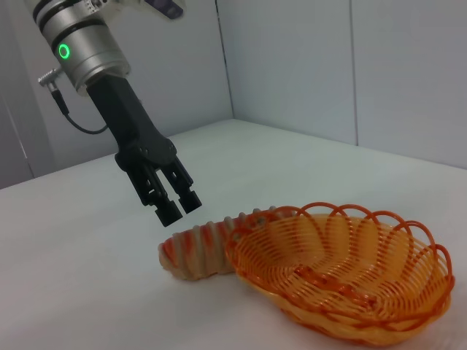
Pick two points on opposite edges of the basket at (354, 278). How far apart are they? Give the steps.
True span ~ 18.4 cm
Edge pixels: (226, 245), (449, 294)
Span in the image = sqrt((449 - 226)**2 + (294 - 245)**2) = 228 px
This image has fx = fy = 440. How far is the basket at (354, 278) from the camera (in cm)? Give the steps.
Distance from the camera = focal length * true span / span in the image = 440 * 18.4 / 228 = 35.5 cm
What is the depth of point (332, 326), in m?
0.304
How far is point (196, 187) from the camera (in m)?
0.674
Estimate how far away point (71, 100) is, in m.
0.893
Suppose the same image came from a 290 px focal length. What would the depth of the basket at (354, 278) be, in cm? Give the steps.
Distance from the camera = focal length * true span / span in the image = 290 * 18.4 / 228 = 23.4 cm
